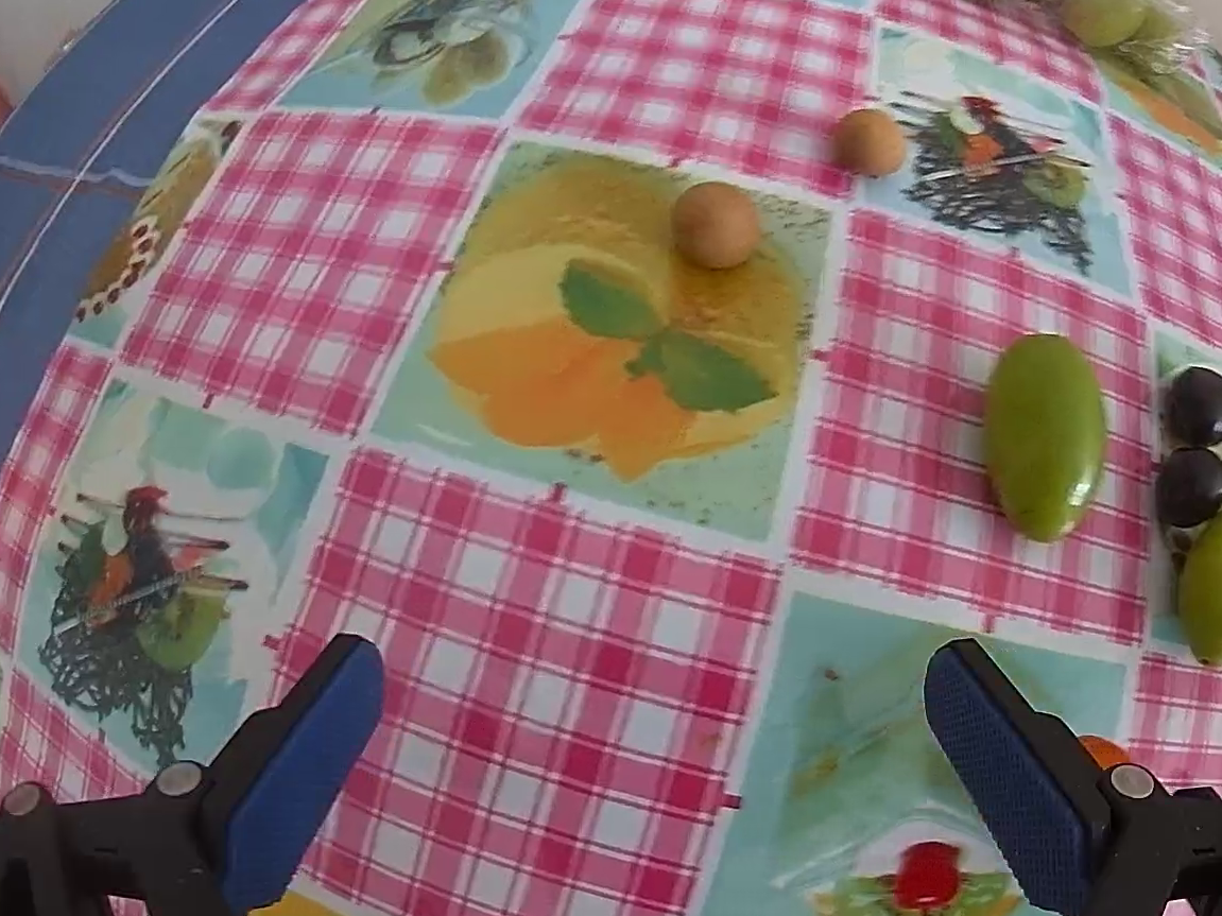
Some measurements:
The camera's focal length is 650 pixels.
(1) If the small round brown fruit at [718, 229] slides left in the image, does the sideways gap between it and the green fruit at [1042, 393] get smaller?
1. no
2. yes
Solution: 1
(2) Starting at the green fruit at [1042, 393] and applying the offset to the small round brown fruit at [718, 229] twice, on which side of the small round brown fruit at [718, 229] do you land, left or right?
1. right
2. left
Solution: 2
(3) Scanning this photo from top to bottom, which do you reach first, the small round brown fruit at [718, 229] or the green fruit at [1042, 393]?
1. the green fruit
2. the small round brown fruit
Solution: 2
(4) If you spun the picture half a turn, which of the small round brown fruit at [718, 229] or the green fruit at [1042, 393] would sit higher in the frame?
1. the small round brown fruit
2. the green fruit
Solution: 2
